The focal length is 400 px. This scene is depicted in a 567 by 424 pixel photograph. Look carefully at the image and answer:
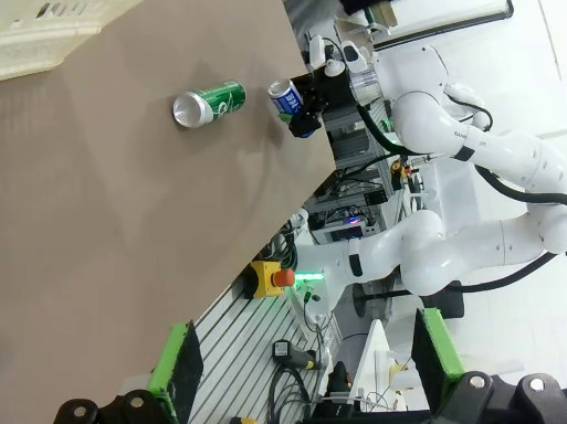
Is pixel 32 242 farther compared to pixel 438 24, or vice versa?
pixel 438 24

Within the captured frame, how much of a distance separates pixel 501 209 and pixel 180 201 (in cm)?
390.7

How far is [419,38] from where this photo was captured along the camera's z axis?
3662 mm

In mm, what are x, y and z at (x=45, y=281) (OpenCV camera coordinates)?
(-218, 63, 319)

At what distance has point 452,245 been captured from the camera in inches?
32.54

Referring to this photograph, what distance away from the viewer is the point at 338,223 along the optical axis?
3.030 meters

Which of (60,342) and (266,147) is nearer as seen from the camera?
(60,342)

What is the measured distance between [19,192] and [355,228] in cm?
277.4

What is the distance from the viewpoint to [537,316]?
2.963 meters

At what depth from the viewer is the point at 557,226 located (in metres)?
0.682

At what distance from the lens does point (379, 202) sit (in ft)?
8.695

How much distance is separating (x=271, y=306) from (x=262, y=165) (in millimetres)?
361

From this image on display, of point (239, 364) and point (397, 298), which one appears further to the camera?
point (397, 298)

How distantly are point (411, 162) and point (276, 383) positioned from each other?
2.274m

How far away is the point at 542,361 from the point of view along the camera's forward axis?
2511 mm

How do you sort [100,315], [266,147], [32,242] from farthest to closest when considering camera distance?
[266,147]
[100,315]
[32,242]

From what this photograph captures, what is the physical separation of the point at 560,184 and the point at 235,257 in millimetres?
650

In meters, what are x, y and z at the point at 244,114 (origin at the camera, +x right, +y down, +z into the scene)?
(-0.070, -0.177, 0.707)

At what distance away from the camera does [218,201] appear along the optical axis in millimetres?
591

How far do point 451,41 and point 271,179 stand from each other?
3.678 metres

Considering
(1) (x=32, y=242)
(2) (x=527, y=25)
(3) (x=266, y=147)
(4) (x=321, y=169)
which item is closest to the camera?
(1) (x=32, y=242)

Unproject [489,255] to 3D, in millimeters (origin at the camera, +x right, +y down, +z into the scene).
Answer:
(449, 94, 792)

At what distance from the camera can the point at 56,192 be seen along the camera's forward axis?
0.347 metres
